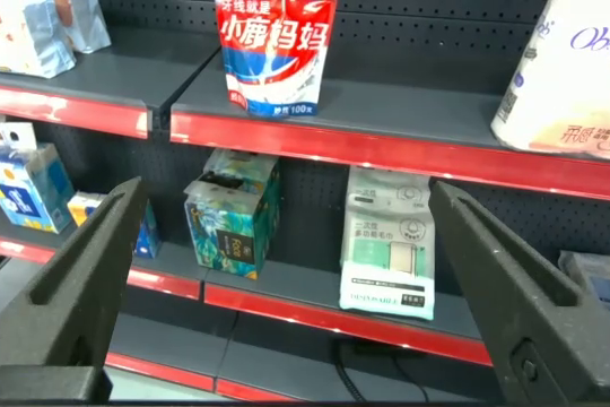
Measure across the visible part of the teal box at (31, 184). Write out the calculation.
Actual span ≈ 19.1 cm
Edge pixels: (8, 146), (60, 231)
Span in pixels = sqrt((60 - 8)^2 + (231 - 146)^2) = 100 px
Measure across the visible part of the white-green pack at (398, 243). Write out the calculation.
Actual span ≈ 16.7 cm
Edge pixels: (343, 240), (433, 246)
Span in pixels = sqrt((433 - 343)^2 + (246 - 240)^2) = 90 px
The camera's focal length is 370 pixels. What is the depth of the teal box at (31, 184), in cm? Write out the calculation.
Depth = focal length * actual span / span in pixels = 370 * 19.1 / 100 = 70.7 cm
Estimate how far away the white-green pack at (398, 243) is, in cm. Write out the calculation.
Depth = focal length * actual span / span in pixels = 370 * 16.7 / 90 = 68.7 cm
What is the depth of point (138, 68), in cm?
56.1
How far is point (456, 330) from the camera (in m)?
0.669
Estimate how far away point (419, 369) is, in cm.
94.8
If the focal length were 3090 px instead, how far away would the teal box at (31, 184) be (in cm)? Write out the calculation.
Depth = focal length * actual span / span in pixels = 3090 * 19.1 / 100 = 590.2 cm
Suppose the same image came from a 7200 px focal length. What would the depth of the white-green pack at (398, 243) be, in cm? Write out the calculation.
Depth = focal length * actual span / span in pixels = 7200 * 16.7 / 90 = 1336.0 cm
